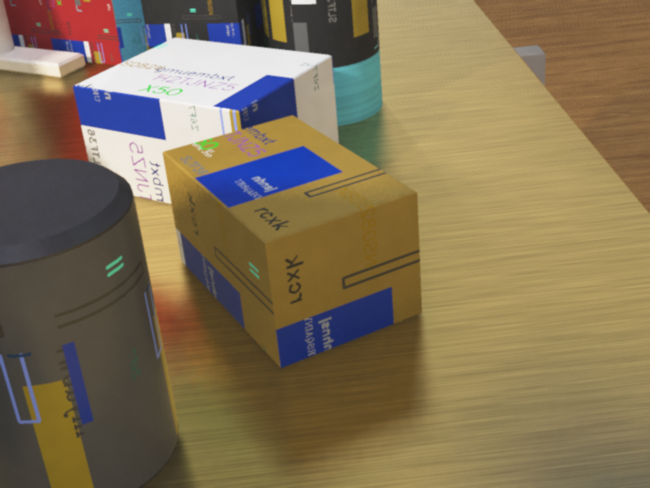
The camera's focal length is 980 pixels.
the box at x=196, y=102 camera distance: 52.3 centimeters.
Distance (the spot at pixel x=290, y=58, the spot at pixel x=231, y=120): 8.1 centimeters.
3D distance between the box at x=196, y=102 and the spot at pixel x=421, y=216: 13.5 centimeters.
